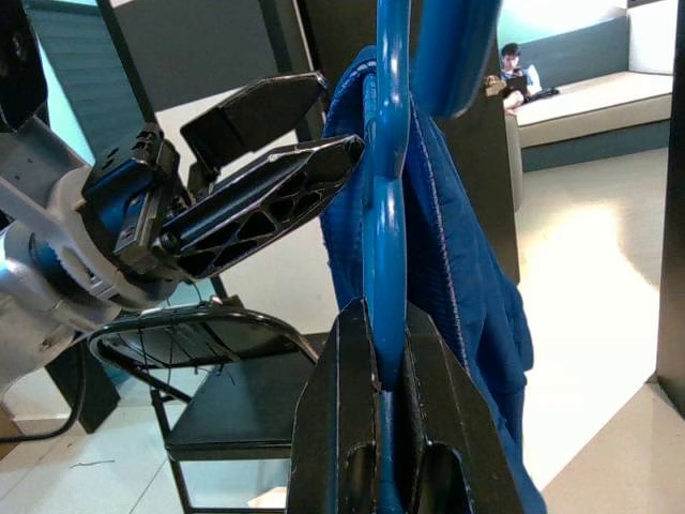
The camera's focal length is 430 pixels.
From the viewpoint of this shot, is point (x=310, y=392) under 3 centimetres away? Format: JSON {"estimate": false}
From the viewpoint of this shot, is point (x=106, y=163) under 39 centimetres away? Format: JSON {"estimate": true}
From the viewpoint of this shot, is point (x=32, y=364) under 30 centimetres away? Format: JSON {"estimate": true}
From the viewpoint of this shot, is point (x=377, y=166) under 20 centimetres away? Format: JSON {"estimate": true}
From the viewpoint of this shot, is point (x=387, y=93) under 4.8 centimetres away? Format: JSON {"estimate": false}
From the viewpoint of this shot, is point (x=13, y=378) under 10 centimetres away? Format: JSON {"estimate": false}
